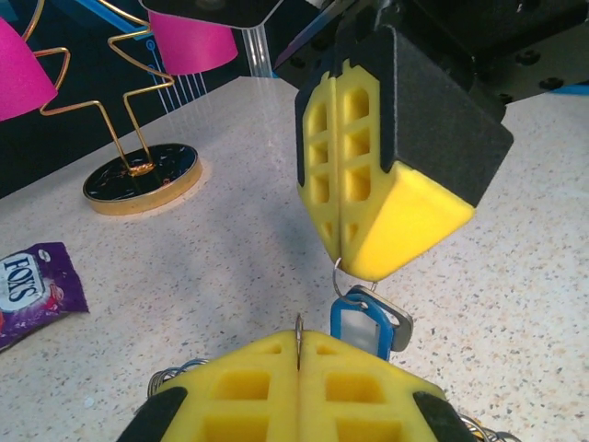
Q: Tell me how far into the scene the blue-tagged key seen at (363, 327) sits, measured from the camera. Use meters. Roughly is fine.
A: about 0.12 m
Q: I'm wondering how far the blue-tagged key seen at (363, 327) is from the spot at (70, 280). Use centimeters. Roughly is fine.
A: about 33 cm
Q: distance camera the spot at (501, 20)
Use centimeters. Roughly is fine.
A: about 10 cm
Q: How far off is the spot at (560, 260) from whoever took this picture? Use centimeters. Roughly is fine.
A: about 28 cm
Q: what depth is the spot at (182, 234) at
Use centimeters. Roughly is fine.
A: about 39 cm
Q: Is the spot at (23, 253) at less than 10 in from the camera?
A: no
